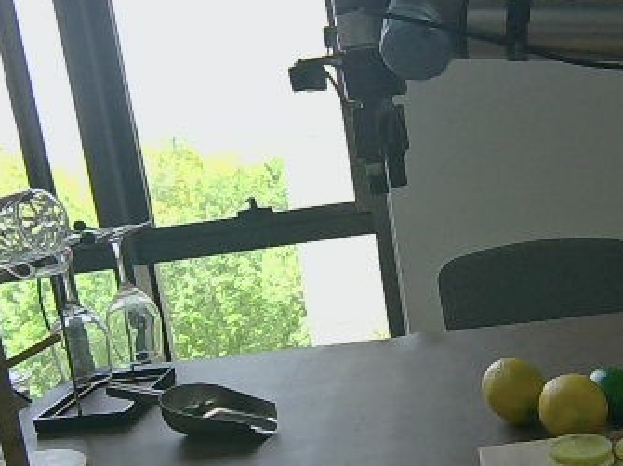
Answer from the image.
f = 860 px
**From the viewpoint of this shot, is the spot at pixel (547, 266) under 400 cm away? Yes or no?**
yes

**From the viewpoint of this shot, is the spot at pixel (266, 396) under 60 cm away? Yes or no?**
no

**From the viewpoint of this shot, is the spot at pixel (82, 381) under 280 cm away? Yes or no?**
yes

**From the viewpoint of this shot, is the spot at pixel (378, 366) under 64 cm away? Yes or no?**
no

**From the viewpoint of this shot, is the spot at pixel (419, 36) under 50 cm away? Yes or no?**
no

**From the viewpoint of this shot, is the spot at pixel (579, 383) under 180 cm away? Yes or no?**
yes

